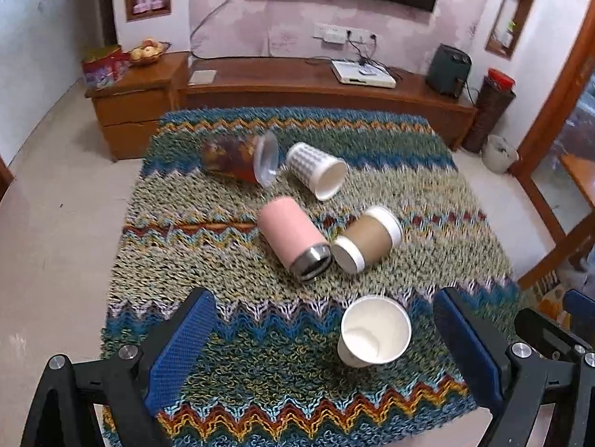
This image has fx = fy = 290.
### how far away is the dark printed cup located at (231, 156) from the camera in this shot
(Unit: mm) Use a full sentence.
Along the camera's viewing axis, the dark printed cup located at (231, 156) is 417 mm out.

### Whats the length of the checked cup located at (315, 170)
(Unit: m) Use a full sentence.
The estimate for the length of the checked cup located at (315, 170) is 0.104 m.

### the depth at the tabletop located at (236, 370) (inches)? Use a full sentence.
The camera sees the tabletop located at (236, 370) at a depth of 11.2 in.

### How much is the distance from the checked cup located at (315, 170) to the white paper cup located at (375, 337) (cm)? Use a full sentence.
From the checked cup located at (315, 170) to the white paper cup located at (375, 337) it is 24.6 cm.

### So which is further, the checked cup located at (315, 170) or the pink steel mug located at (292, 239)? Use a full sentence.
For the checked cup located at (315, 170) versus the pink steel mug located at (292, 239), the deeper object is the checked cup.

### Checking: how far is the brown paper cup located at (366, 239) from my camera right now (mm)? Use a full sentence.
The depth of the brown paper cup located at (366, 239) is 358 mm.

